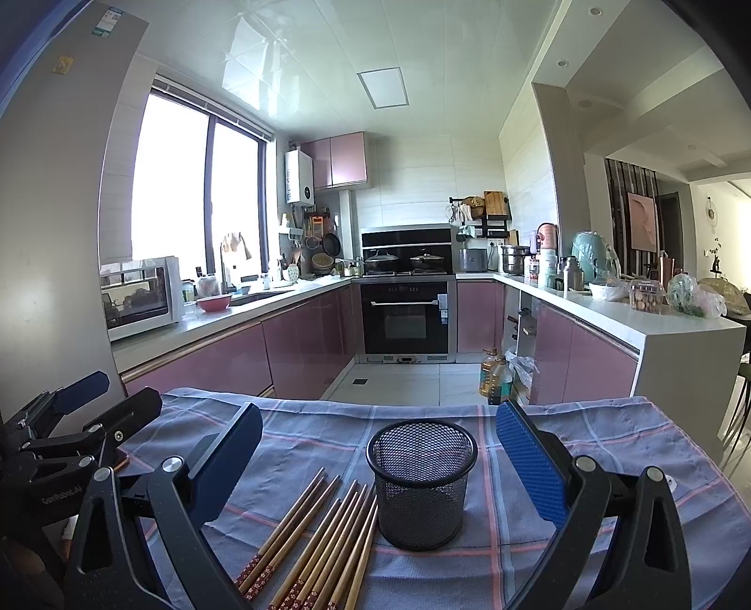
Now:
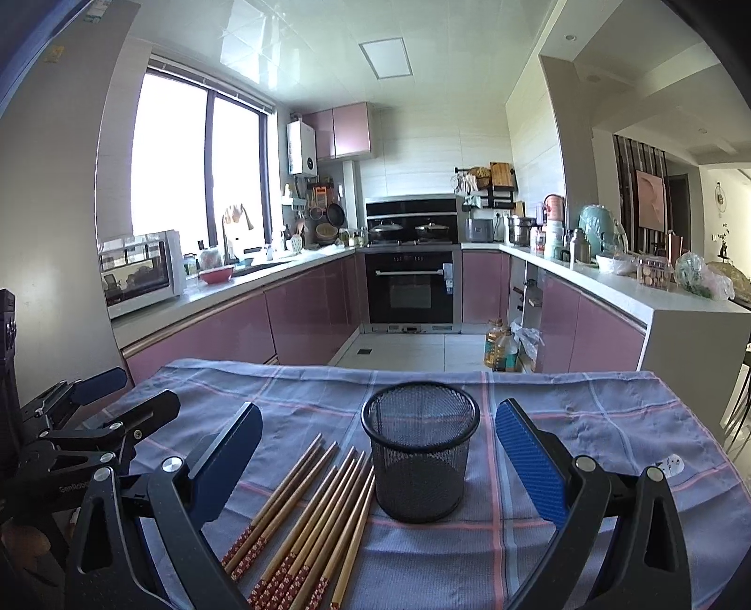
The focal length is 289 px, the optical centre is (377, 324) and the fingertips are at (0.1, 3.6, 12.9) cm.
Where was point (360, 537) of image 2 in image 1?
[365, 565]
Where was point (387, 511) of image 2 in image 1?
[390, 540]
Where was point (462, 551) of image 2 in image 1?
[462, 575]
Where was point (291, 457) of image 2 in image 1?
[294, 490]
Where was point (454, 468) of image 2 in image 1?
[453, 500]
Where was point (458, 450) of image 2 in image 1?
[457, 483]
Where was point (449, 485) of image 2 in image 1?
[448, 516]
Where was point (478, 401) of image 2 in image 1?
[475, 435]
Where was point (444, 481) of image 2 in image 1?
[444, 512]
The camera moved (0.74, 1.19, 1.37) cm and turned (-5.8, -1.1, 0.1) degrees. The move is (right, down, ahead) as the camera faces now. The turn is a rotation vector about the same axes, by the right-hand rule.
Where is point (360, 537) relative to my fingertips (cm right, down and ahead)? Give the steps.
Match in image 1: (365, 565)
Lens distortion: too large to triangulate
Estimated depth ≈ 18.6 cm
Right of the camera ≈ -1.4 cm
Down from the camera ≈ 17.1 cm
From the fingertips = (right, down, depth) − fingertips = (-1.4, 17.1, 18.6) − (0.1, 3.6, 12.9) = (-1.5, 13.5, 5.7) cm
Would the fingertips close on that exact spot? no
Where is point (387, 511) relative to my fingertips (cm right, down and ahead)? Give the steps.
Match in image 1: (390, 540)
Lens distortion: too large to triangulate
Estimated depth ≈ 21.2 cm
Right of the camera ≈ 0.9 cm
Down from the camera ≈ 16.1 cm
From the fingertips = (right, down, depth) − fingertips = (0.9, 16.1, 21.2) − (0.1, 3.6, 12.9) = (0.8, 12.5, 8.3) cm
Would the fingertips close on that exact spot? no
